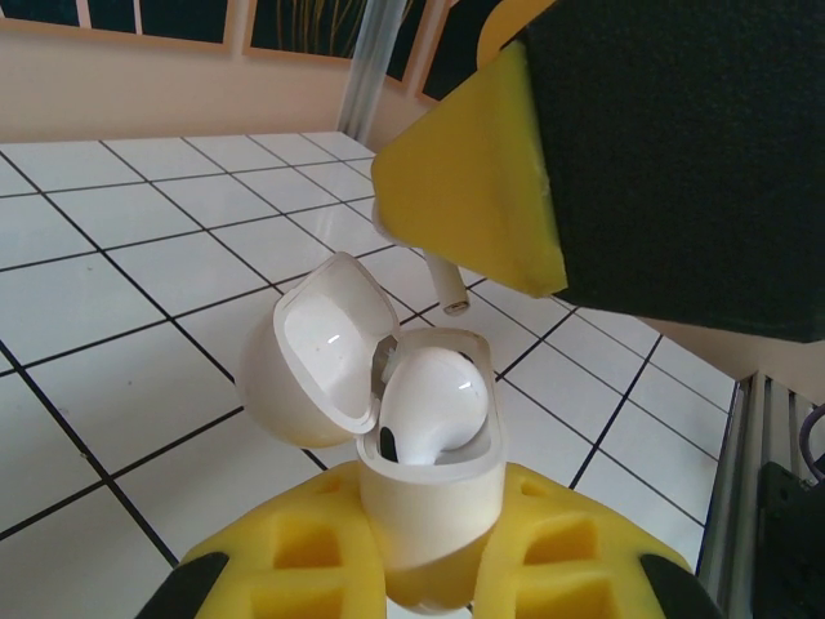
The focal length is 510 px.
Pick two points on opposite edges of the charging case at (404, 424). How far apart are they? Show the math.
Physical span: about 4.4 cm
Endpoints: (297, 286), (486, 531)
Span in pixels = sqrt((486 - 297)^2 + (531 - 286)^2) = 309 px
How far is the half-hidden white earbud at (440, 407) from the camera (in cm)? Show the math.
Physical span: about 1.4 cm
Endpoints: (382, 401), (484, 413)
Span in pixels = sqrt((484 - 382)^2 + (413 - 401)^2) = 103 px
Distance from the camera = focal length * physical span / span in pixels = 510 * 1.4 / 103 = 6.9 cm
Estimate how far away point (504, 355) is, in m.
0.497
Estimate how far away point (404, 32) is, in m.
0.803
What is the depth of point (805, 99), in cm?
5.4
